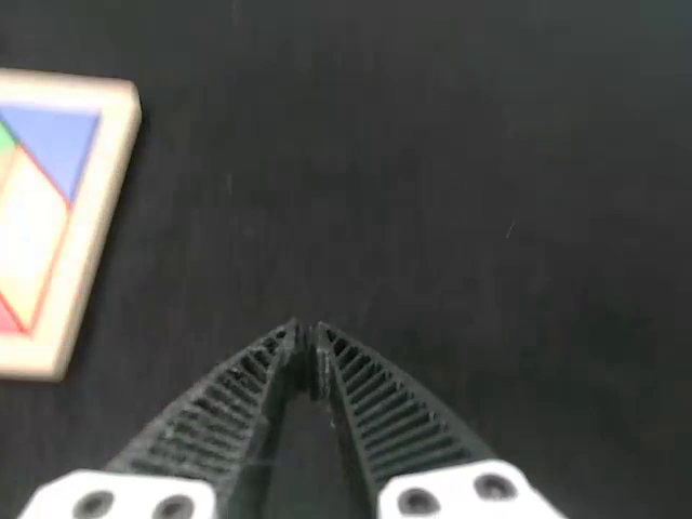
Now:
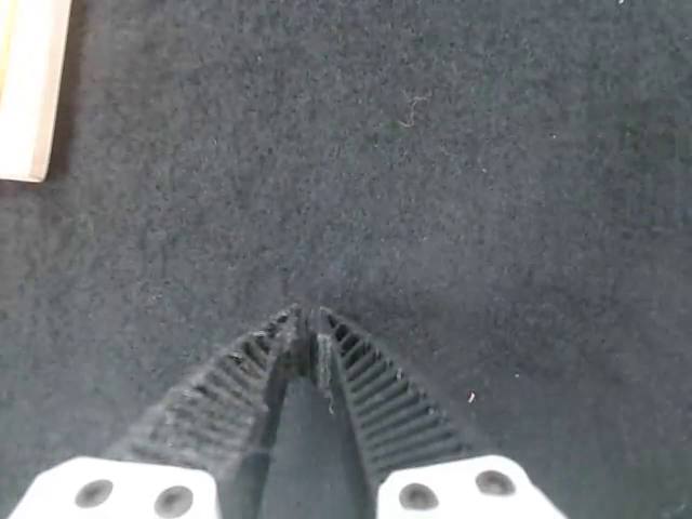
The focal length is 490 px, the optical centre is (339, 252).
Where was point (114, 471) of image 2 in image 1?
on the gripper
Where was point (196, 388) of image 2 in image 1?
on the gripper
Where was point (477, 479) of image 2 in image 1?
on the gripper
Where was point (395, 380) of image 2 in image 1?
on the gripper
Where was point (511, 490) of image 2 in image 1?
on the gripper
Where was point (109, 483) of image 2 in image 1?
on the gripper
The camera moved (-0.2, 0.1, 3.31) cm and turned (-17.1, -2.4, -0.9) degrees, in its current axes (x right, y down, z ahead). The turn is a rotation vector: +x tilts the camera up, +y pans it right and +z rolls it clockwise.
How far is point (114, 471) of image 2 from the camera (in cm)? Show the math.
In image 1: it moves with the camera, so can't triangulate
Depth ≈ 7.5 cm
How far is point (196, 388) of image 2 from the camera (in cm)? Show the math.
In image 1: it moves with the camera, so can't triangulate
Depth ≈ 9.6 cm
